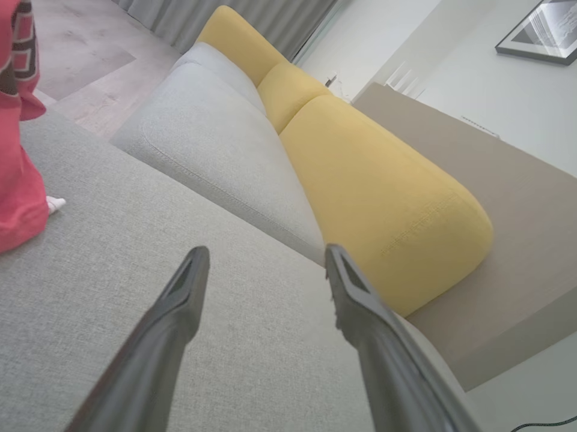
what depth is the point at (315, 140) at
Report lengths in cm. 129.2 cm
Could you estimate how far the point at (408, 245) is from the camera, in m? 0.736 m
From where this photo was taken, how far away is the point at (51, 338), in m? 0.165 m
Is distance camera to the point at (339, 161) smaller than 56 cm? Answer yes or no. no
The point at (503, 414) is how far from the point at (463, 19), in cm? 200.2 cm
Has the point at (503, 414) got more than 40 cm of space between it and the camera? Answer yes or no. yes
